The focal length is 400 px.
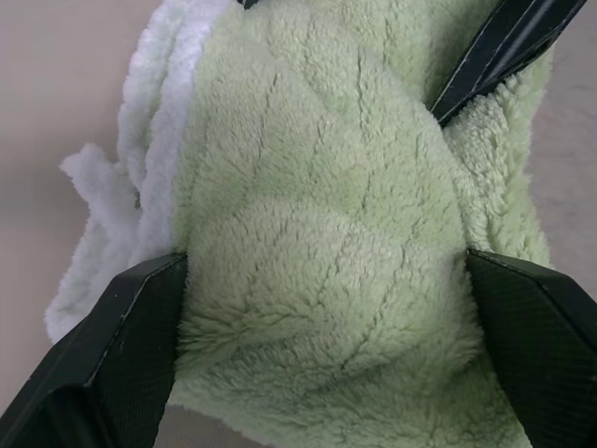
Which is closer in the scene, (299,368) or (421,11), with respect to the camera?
(299,368)

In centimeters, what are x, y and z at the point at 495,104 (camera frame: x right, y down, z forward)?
(4.9, -3.0, 10.0)

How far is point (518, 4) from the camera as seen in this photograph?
9.7 centimetres

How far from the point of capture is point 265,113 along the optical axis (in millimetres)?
92

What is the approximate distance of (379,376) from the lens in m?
0.078

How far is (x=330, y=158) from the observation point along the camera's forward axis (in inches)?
3.50

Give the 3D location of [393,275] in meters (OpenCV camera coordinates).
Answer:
(0.020, 0.011, 0.082)

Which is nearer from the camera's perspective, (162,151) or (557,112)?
(162,151)

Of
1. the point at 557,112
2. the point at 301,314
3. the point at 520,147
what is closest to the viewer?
the point at 301,314

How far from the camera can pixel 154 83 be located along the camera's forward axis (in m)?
0.108

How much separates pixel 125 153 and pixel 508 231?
0.099 m

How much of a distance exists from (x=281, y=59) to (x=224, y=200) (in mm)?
41

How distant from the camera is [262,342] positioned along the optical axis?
0.252ft

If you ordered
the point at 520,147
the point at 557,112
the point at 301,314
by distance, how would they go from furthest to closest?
the point at 557,112, the point at 520,147, the point at 301,314

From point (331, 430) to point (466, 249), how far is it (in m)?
0.050

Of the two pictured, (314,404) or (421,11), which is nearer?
(314,404)

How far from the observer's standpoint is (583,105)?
15.0cm

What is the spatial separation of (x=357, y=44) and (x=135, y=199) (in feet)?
0.238

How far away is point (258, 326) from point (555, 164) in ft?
0.402

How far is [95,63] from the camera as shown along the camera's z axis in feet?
0.494

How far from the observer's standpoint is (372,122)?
9.5cm

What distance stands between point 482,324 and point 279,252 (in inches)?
1.83

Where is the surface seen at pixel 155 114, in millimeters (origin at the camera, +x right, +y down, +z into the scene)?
(-36, -28, 100)
